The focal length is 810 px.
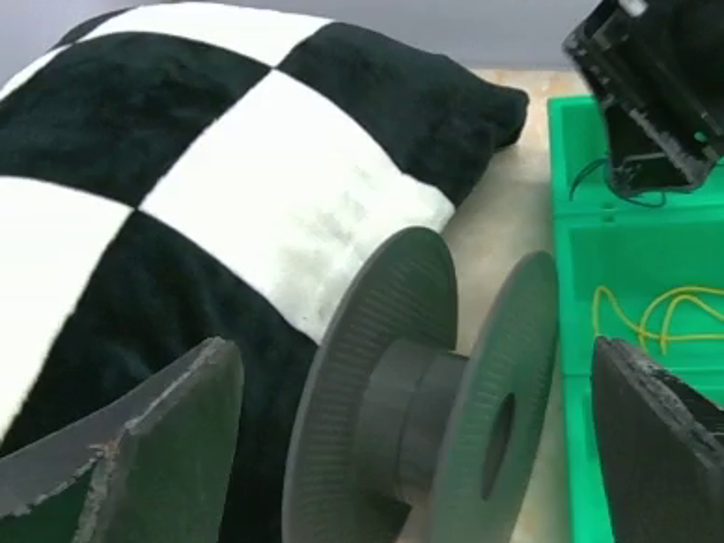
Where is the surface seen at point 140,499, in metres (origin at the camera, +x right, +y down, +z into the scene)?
(-0.026, 0.027, 0.097)

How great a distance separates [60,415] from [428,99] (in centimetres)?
31.7

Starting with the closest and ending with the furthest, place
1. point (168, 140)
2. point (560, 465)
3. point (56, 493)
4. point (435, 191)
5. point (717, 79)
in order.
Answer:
1. point (56, 493)
2. point (717, 79)
3. point (168, 140)
4. point (560, 465)
5. point (435, 191)

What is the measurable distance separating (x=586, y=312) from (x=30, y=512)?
0.50 m

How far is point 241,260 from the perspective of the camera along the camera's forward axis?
1.444 ft

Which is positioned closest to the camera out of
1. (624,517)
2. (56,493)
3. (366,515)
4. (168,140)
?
(56,493)

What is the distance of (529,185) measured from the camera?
652 millimetres

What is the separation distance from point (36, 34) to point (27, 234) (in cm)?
37.3

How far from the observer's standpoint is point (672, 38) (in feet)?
1.18

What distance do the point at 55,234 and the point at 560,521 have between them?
32.4cm

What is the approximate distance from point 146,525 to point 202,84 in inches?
16.89

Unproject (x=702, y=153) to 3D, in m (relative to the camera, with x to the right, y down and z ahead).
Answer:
(0.171, -0.059, 0.393)

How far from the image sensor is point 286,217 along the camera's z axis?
0.47m

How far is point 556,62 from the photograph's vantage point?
81.3 cm

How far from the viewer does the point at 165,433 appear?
0.11 meters

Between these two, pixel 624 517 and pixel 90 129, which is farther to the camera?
pixel 90 129

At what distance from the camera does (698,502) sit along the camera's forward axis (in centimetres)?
9.1

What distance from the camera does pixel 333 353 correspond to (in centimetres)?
35.6

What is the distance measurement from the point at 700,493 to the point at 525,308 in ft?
0.98

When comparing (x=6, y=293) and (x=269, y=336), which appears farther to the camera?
(x=269, y=336)

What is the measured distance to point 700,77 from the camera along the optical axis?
0.36 m

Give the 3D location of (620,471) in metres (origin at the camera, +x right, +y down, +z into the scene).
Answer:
(0.041, 0.032, 0.126)

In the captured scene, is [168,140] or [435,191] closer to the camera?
[168,140]
